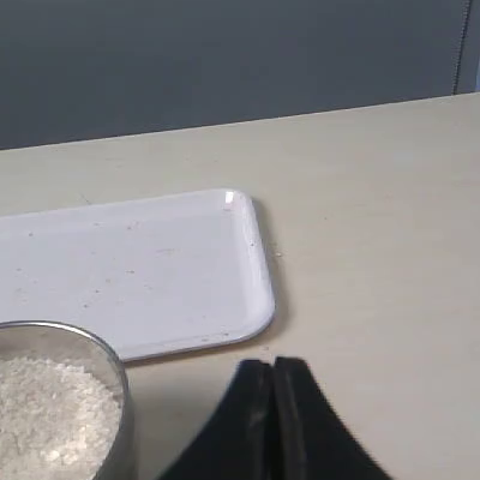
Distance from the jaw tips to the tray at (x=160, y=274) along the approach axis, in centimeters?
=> 31.5
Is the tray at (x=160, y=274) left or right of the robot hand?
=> left
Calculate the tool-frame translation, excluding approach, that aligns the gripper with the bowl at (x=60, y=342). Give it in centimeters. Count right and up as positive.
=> -11.3, -8.8
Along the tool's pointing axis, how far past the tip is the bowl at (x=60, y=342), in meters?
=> 0.179
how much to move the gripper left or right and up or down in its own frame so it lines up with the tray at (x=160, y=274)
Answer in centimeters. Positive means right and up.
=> -8.5, -10.8
